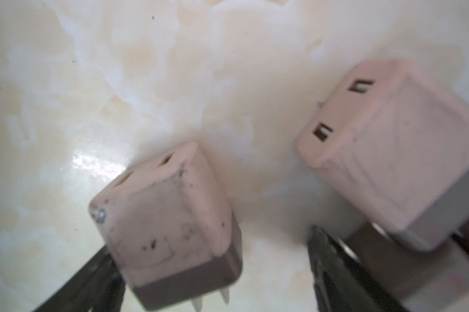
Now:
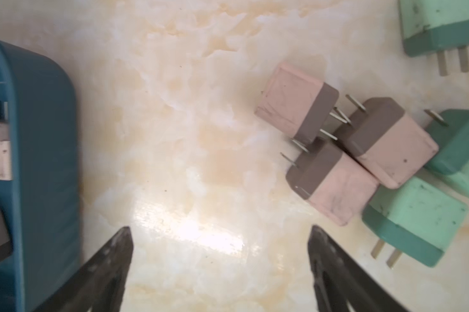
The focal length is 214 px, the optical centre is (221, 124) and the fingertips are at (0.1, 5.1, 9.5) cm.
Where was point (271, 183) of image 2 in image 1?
[299, 262]
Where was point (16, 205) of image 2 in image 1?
out of view
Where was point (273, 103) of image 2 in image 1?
[366, 159]
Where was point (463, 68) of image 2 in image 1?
out of view
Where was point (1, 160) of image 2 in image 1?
out of view
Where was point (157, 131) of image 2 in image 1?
[95, 145]
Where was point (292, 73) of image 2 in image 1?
[437, 96]
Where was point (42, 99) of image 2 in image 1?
out of view
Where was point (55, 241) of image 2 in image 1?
out of view
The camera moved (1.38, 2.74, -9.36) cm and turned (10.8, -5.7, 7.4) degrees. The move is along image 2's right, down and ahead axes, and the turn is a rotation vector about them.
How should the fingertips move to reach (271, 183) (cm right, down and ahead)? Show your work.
In image 1: (299, 262)
Lens distortion: small
Corrected for the turn = (299, 262) rotated by (-10.8, 5.7, -7.4) degrees = (363, 322)
Parallax in y = 322 - 183 = 139 px
Pixels from centre = 322 - 124 = 198 px
Depth = (focal length × move down - pixels from centre × move ahead) / parallax = (214 × 2.74 - 198 × (-9.36)) / 139 = (586.36 - (-1853.28)) / 139 = 2439.64 / 139 = 17.6 cm
Right of the camera ≈ 4.1 cm
Down from the camera ≈ 4.5 cm
From the fingertips = (right, down, depth) - fingertips = (4.1, 4.5, 17.6) - (0.1, 5.1, 9.5) = (4.0, -0.6, 8.1) cm
Would closing now pinch that exact spot? no
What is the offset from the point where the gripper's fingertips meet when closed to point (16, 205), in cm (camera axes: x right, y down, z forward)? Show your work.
In image 1: out of view, so can't triangulate
Estimated depth ≈ 12.9 cm
Right of the camera ≈ -12.4 cm
Down from the camera ≈ 4.5 cm
From the fingertips = (right, down, depth) - fingertips = (-12.4, 4.5, 12.9) - (0.1, 5.1, 9.5) = (-12.5, -0.6, 3.4) cm
Would closing now pinch that exact spot? no
